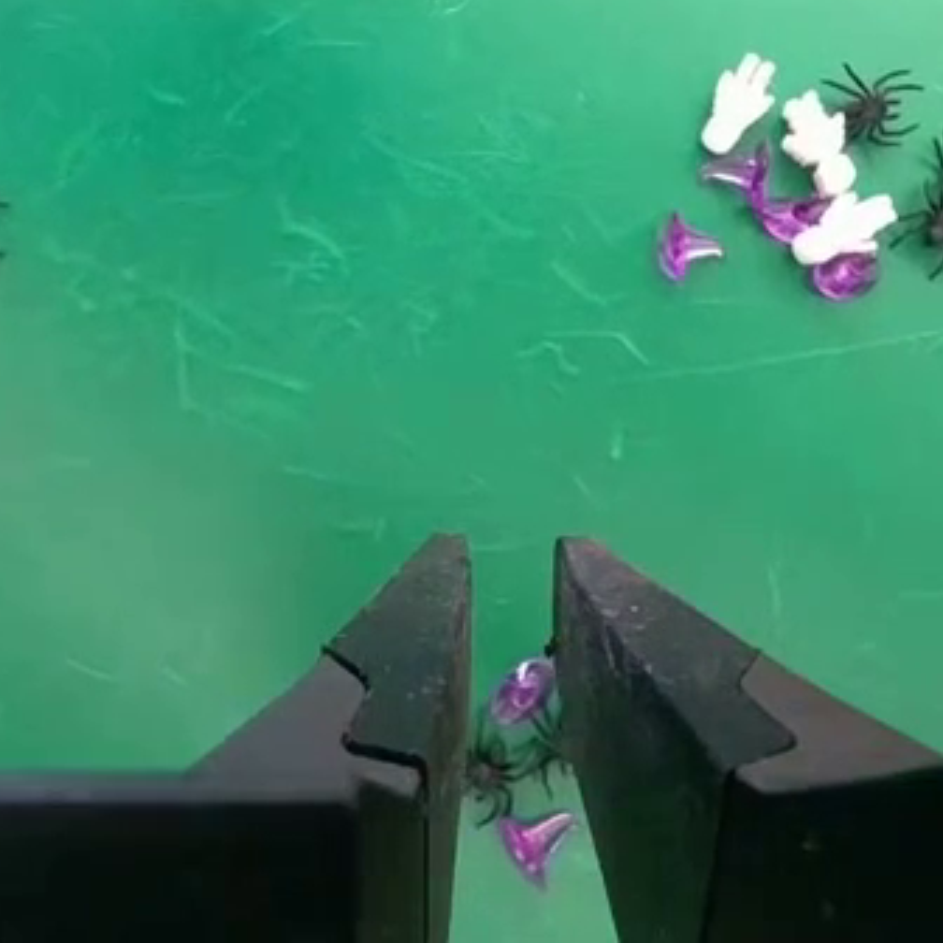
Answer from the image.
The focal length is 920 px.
In the wrist camera's image, what's the vertical gap between the spider @ <495, 770> and the gripper's pointing direction? [mm] No need to be exact. Reply in plain English.
In the wrist view, the vertical jog that puts the tool tip in line with the spider @ <495, 770> is 142 mm down.

How much more forward travel do the fingers need to be level with the spider @ <495, 770>? [mm] No need to be exact. Reply in plain English.
In the gripper's forward direction, the gap from the tips to the spider @ <495, 770> measures 132 mm.

